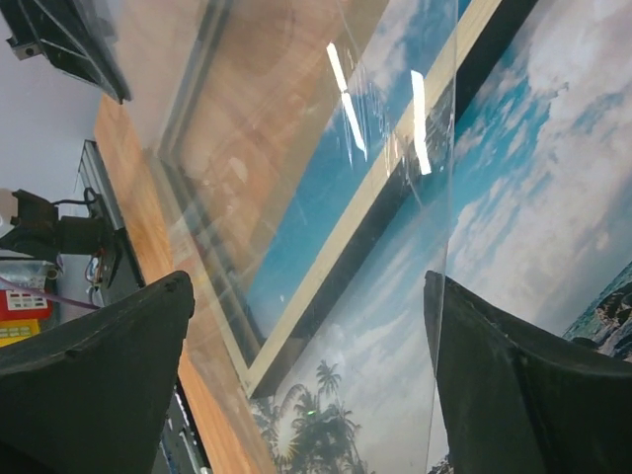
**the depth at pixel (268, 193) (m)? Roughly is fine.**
about 0.34 meters

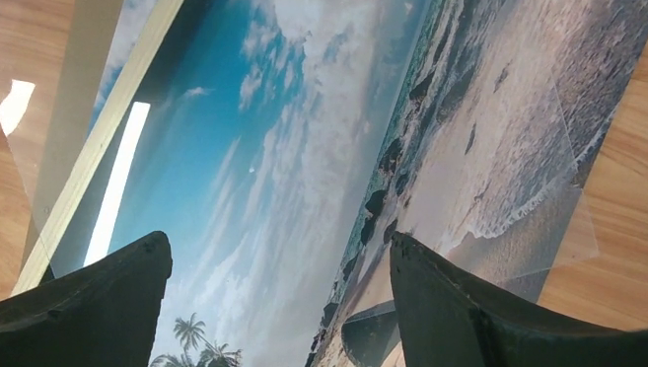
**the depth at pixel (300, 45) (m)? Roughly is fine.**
about 0.26 meters

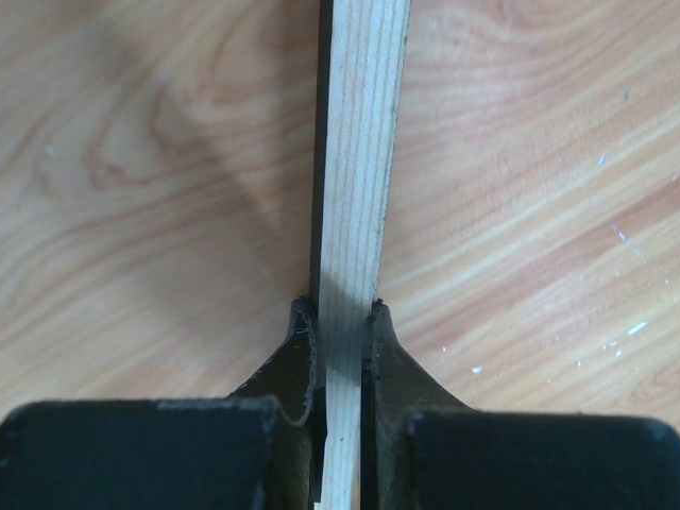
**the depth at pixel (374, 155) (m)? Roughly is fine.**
about 0.10 meters

